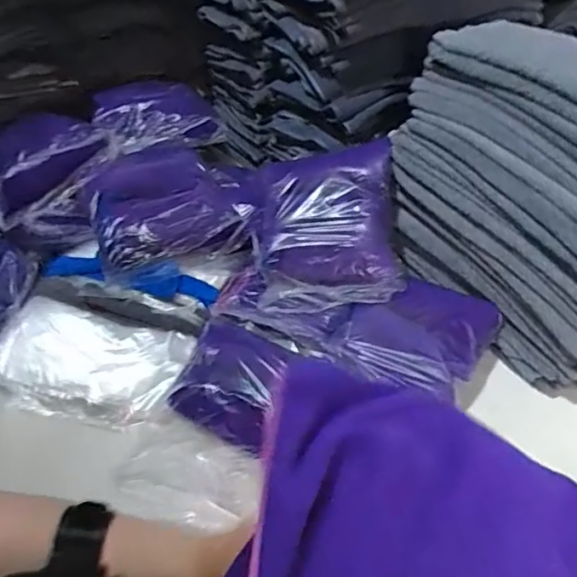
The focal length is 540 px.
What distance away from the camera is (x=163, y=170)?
0.729 meters

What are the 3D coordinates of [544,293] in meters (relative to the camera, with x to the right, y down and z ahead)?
(0.296, 0.005, 0.623)

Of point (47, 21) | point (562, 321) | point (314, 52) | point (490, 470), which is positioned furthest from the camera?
point (47, 21)

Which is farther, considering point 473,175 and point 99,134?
point 99,134

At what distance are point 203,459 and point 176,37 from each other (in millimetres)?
709

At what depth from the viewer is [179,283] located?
2.298 feet

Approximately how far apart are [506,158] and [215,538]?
0.486 meters

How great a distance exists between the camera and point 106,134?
2.378ft

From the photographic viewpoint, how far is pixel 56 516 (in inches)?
15.79

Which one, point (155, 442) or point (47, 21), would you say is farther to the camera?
point (47, 21)

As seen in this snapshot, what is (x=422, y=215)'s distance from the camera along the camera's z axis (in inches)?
28.42

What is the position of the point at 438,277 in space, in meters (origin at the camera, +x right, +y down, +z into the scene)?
(0.214, -0.015, 0.765)

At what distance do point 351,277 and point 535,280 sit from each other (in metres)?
0.215

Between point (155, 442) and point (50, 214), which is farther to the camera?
point (50, 214)

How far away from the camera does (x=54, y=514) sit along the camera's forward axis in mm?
401

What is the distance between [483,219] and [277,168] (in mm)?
289

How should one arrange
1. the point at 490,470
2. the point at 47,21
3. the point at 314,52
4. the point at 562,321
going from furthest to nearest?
the point at 47,21 > the point at 314,52 > the point at 562,321 > the point at 490,470

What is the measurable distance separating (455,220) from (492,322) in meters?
0.140

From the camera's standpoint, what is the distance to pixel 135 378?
651mm

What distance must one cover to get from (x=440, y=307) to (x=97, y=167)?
0.493m

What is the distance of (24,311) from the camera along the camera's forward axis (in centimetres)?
70.4

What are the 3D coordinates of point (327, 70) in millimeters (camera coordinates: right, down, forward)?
(50, -280, 689)

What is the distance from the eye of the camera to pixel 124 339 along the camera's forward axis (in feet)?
2.194
